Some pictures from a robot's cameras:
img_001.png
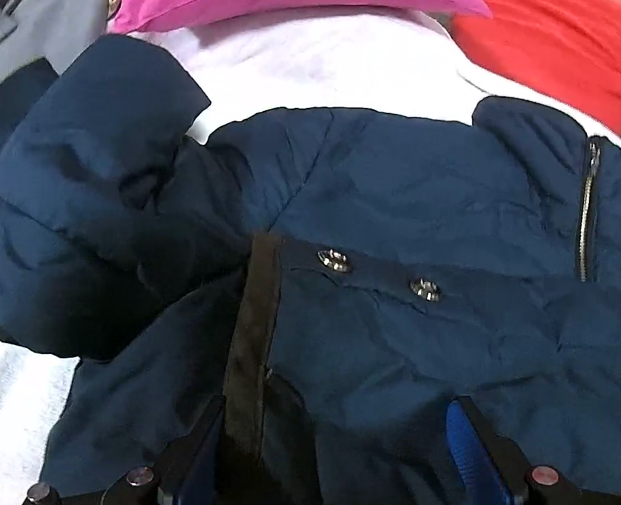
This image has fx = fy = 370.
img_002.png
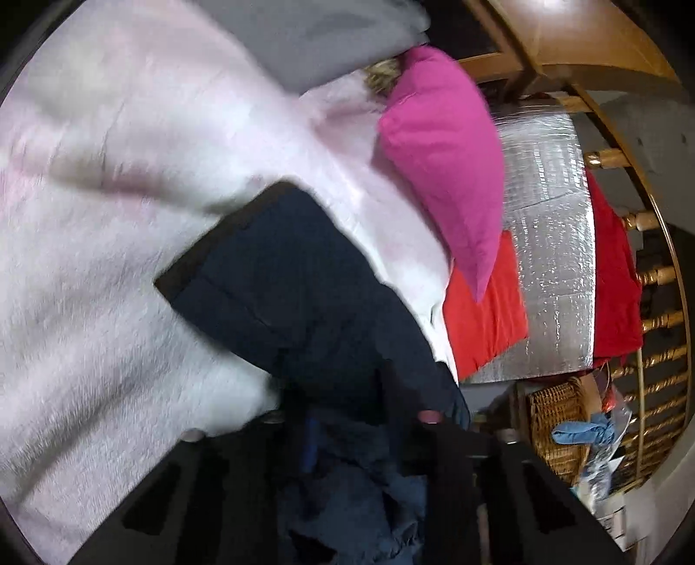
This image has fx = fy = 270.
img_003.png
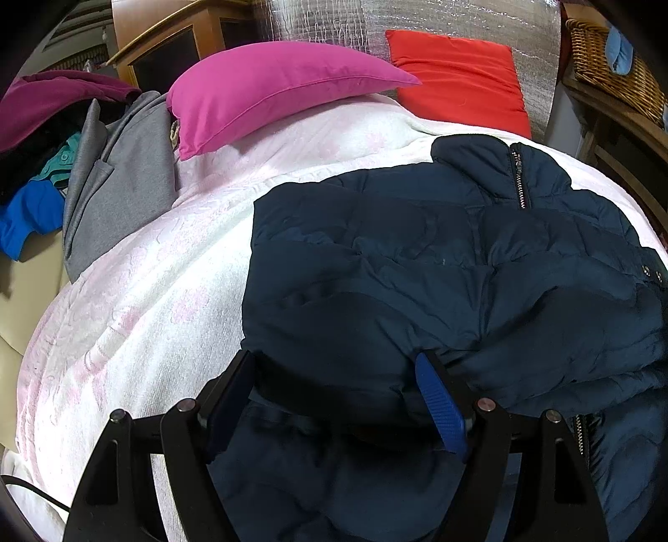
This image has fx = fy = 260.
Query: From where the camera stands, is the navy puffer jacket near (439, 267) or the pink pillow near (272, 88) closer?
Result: The navy puffer jacket
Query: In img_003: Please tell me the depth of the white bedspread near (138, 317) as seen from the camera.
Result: About 7.6 inches
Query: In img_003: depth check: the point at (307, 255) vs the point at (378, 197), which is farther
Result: The point at (378, 197)
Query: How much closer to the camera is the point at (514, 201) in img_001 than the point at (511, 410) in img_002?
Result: 26.2 inches
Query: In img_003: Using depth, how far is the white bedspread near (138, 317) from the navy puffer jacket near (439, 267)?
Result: About 10.0 inches
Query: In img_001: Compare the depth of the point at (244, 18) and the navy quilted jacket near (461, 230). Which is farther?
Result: The point at (244, 18)
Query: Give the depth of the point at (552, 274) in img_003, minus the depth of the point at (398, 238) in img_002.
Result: -11.2 inches
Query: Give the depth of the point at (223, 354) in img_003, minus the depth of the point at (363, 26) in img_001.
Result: -7.8 inches
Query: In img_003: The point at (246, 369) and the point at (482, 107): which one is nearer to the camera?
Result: The point at (246, 369)
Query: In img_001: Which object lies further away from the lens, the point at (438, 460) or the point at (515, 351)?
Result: The point at (515, 351)
